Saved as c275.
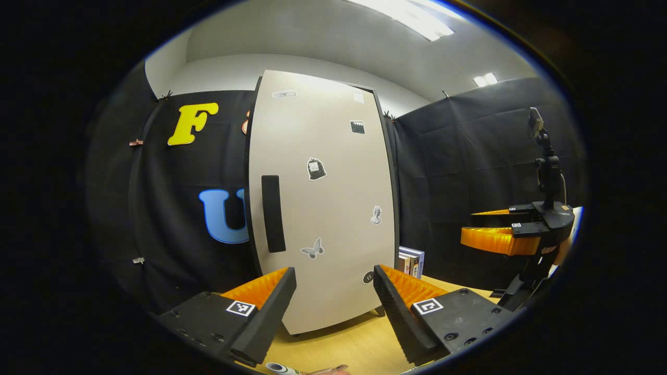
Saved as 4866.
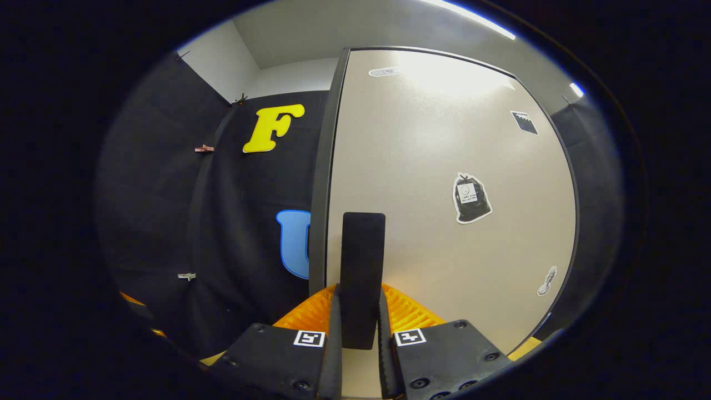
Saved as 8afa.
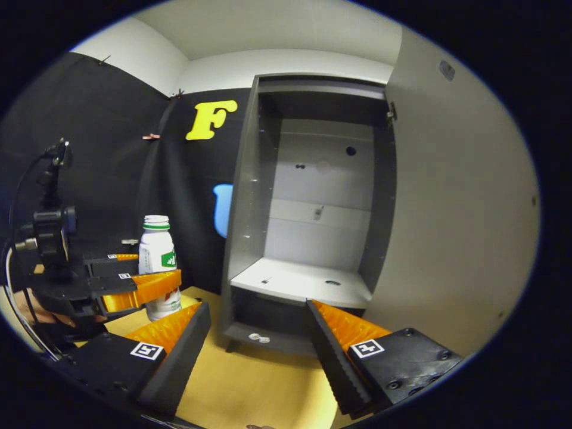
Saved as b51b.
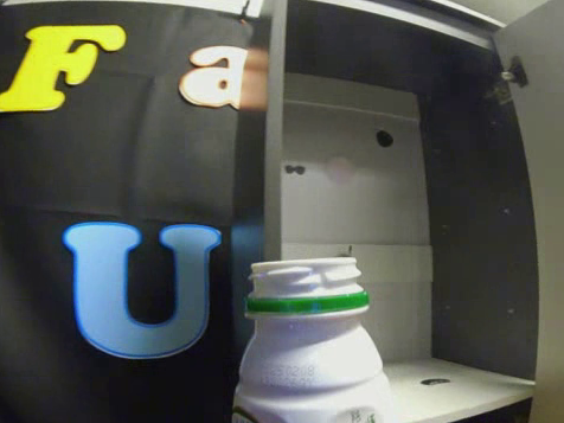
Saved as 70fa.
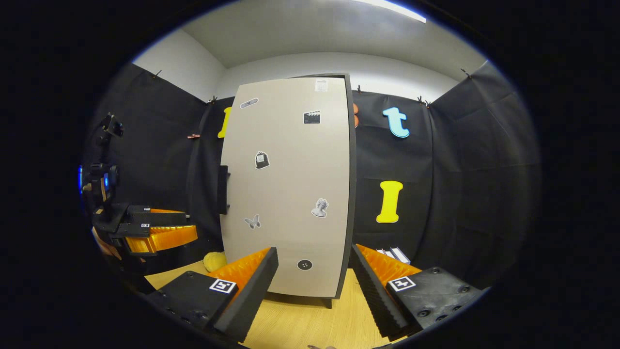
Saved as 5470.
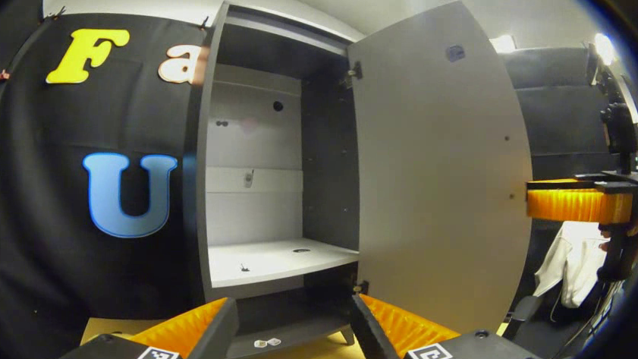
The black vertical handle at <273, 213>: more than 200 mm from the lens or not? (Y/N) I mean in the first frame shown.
Y.
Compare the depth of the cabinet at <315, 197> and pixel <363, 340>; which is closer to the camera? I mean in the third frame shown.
pixel <363, 340>
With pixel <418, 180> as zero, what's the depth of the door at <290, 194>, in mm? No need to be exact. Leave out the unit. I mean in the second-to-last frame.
-510
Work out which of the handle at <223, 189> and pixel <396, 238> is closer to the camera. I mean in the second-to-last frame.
handle at <223, 189>
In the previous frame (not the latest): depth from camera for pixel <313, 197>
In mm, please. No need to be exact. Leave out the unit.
369
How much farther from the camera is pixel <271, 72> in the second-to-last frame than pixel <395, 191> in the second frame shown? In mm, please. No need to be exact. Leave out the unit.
1031
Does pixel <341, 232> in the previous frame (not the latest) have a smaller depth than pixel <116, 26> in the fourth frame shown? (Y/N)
Y.
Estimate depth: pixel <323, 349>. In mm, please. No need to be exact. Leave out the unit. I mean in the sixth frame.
548
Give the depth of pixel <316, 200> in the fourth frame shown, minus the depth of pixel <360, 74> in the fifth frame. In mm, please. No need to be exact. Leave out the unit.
-416
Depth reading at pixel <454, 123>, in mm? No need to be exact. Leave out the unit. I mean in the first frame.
951
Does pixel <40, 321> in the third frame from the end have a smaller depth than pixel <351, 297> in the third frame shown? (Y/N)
N.
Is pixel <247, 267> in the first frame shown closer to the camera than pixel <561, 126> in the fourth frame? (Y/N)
N.
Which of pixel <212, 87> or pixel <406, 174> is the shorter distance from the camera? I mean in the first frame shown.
pixel <212, 87>
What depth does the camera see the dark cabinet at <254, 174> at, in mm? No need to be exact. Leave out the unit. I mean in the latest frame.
703
